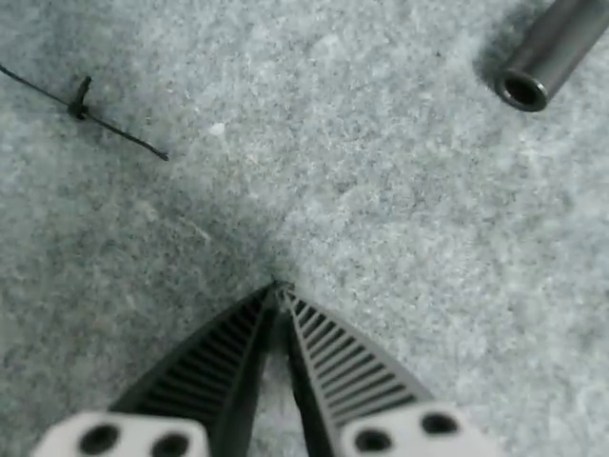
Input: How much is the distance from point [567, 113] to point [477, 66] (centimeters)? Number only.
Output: 3.0
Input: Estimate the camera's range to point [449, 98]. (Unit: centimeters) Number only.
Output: 13.1
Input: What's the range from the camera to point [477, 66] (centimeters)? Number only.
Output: 13.1
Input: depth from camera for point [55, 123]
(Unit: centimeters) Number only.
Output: 13.6
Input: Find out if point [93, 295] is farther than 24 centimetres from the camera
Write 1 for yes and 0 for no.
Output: 0
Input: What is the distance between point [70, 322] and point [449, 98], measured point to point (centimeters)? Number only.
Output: 13.4
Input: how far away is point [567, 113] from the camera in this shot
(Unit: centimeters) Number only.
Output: 12.9
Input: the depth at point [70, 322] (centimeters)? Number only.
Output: 13.2
